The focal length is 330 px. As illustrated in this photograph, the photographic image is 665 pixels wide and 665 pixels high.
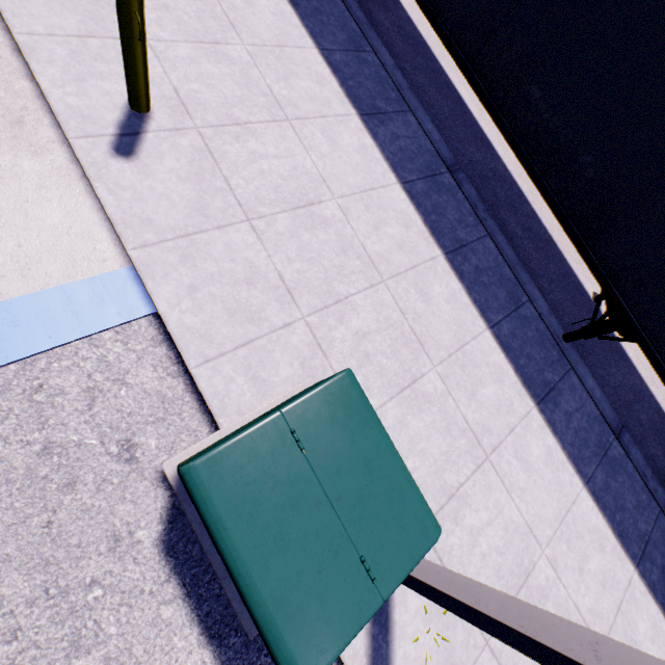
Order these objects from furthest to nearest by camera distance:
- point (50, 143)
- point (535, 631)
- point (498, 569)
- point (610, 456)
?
point (610, 456), point (498, 569), point (50, 143), point (535, 631)

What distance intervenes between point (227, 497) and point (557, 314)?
6416mm

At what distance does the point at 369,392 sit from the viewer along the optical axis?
12.0 ft

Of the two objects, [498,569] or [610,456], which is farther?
[610,456]

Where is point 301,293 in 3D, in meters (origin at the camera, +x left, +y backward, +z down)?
(0.34, -3.68, -0.43)

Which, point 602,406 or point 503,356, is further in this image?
point 602,406

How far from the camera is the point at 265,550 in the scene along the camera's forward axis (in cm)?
189

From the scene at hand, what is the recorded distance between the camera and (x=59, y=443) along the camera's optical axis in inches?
101

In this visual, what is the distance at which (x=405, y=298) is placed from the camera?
4.29 m

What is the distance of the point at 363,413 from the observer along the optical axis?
2412 mm

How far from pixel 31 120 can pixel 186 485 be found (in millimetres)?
3770

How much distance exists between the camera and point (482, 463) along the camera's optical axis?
3.98 meters

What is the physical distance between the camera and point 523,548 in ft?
12.6

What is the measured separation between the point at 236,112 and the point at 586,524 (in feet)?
22.7

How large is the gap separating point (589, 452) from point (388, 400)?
3463mm

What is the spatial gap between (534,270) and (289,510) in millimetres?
6235

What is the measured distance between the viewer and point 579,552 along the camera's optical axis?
13.7ft

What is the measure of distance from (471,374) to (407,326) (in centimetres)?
109

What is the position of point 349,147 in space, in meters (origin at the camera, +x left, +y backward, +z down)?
(-0.25, -4.76, -2.65)

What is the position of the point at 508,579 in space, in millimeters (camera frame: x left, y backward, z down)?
(-1927, -3639, 2701)

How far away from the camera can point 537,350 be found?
200 inches

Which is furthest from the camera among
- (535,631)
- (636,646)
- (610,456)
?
(610,456)

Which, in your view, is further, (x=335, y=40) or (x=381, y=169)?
(x=335, y=40)
